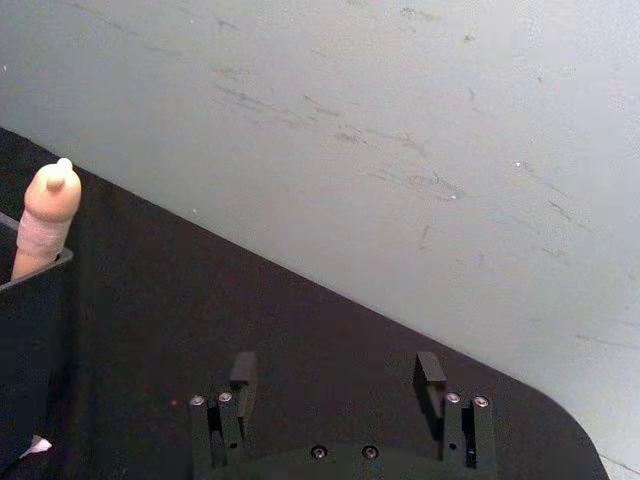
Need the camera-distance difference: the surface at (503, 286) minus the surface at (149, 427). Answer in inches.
Approx. 6.0 inches.
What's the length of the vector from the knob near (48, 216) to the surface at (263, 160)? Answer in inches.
Approx. 11.7 inches.
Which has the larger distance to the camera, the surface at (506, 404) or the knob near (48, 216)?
The surface at (506, 404).
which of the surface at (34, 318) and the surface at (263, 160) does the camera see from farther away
The surface at (263, 160).
